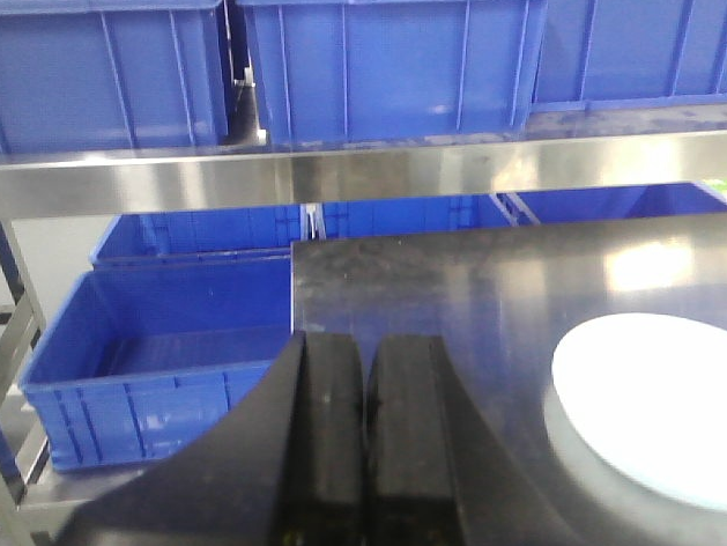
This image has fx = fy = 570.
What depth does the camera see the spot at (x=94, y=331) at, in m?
Roughly 1.041 m

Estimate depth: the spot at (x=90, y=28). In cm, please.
Roughly 55.2 cm

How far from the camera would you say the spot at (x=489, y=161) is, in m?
Roughly 0.626 m

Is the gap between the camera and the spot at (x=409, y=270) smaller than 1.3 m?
Yep

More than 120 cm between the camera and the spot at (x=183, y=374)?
Nope

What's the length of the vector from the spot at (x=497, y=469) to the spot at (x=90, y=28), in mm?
Roughly 614 mm

